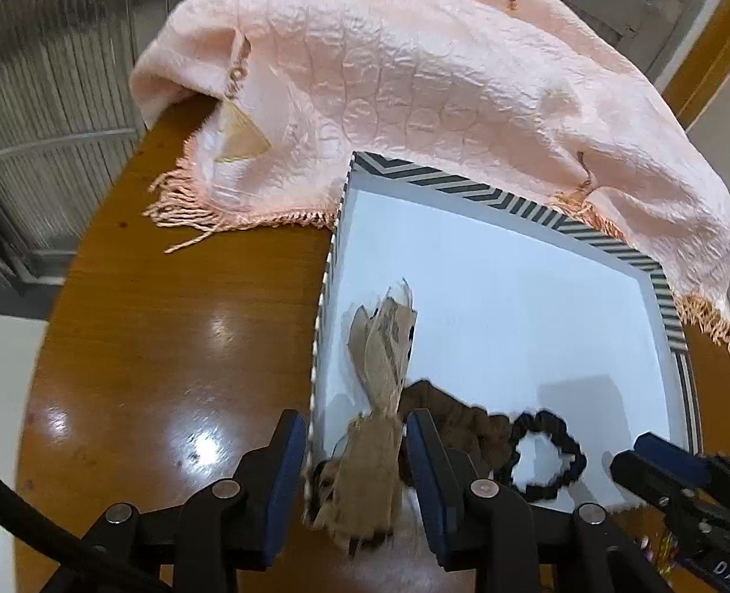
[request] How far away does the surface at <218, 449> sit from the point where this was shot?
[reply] 16.9cm
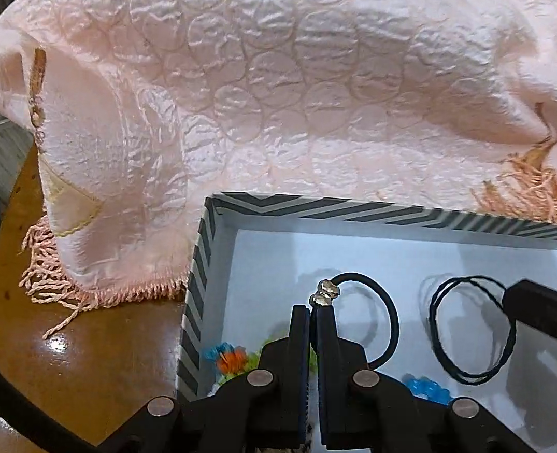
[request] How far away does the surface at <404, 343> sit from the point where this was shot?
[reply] 15.3cm
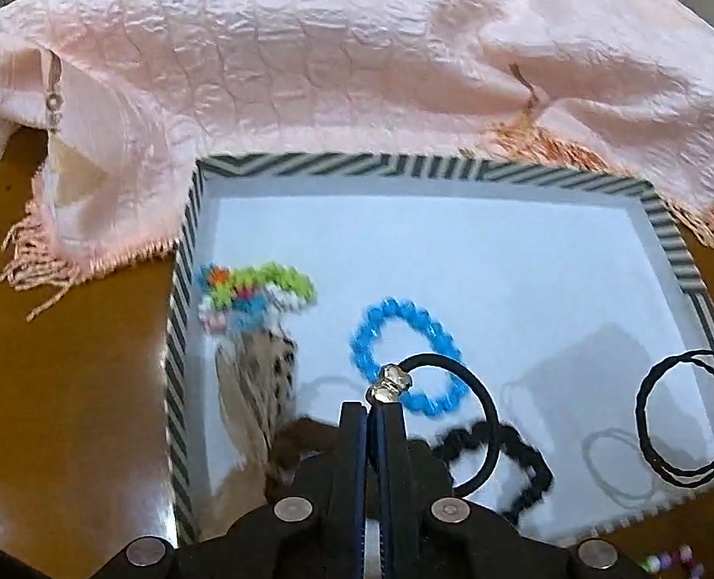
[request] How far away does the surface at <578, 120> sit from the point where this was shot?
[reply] 36.4cm
